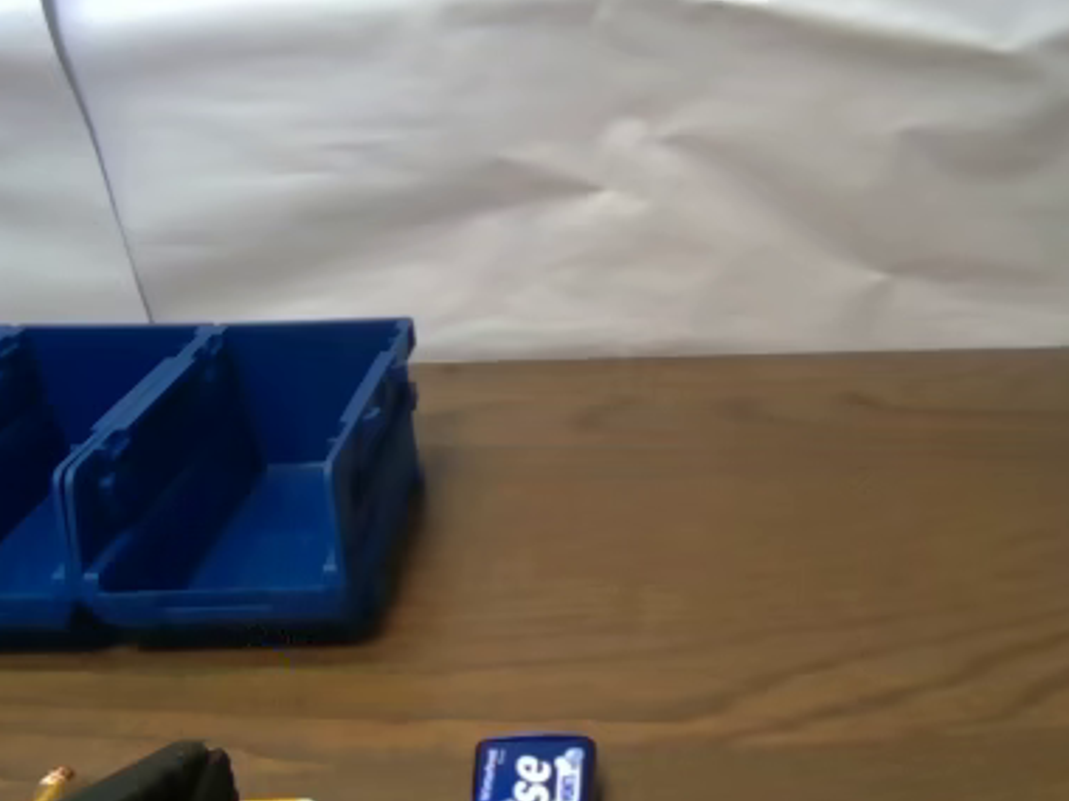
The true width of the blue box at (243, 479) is fourteen centimetres.
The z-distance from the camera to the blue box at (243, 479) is forty-six centimetres.
